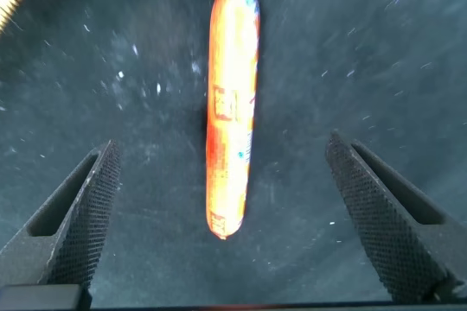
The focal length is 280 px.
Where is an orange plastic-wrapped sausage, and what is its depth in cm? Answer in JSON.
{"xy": [230, 121], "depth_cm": 17.2}
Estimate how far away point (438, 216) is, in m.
0.079
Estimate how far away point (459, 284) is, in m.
0.063
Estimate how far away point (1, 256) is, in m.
0.071
